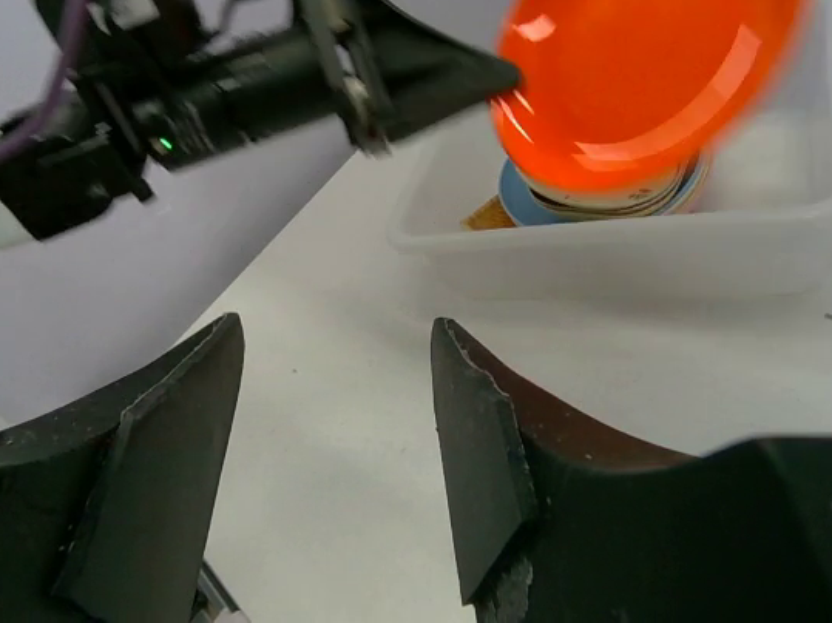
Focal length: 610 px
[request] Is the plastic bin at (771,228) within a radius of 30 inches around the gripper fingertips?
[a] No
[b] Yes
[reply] [b] Yes
